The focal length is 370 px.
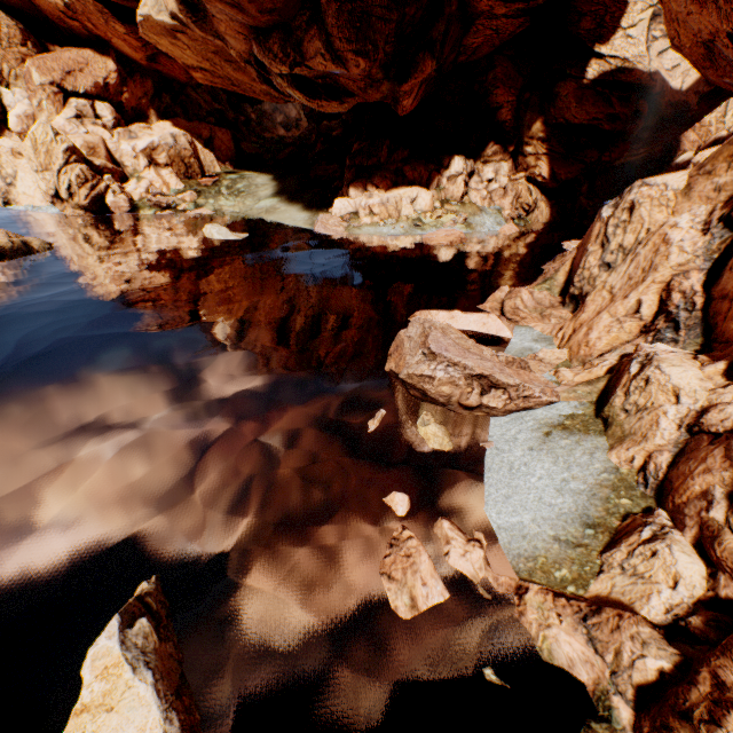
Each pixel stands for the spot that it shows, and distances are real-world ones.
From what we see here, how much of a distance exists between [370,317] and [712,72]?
104 ft

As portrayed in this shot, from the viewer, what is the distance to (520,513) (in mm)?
8633

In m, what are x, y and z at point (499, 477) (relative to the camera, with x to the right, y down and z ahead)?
(3.52, 2.91, 9.66)

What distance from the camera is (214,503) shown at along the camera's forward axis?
347 inches

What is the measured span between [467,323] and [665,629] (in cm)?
1328

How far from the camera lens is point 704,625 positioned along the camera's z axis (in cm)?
561

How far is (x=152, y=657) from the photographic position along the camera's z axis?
5.65 m

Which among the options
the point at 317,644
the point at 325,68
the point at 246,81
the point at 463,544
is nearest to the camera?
the point at 317,644

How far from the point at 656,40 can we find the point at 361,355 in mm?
49511

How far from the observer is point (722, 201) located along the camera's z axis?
39.8ft

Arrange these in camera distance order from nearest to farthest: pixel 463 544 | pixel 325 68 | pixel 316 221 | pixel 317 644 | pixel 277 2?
pixel 317 644 → pixel 463 544 → pixel 277 2 → pixel 325 68 → pixel 316 221

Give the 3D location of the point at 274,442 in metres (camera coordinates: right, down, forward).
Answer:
(-2.66, 2.20, 10.59)

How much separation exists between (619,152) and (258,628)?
52.4m

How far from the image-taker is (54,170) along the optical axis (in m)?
37.3

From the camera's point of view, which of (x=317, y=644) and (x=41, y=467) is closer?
(x=317, y=644)

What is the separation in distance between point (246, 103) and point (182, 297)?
61512mm

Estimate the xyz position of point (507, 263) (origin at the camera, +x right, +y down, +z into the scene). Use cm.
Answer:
(1073, -778, 2781)

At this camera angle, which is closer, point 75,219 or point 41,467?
point 41,467

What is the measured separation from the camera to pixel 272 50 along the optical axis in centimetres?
2930

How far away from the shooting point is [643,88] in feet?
123

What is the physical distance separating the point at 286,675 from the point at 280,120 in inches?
3159

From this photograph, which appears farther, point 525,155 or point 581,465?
point 525,155

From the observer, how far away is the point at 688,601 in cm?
610
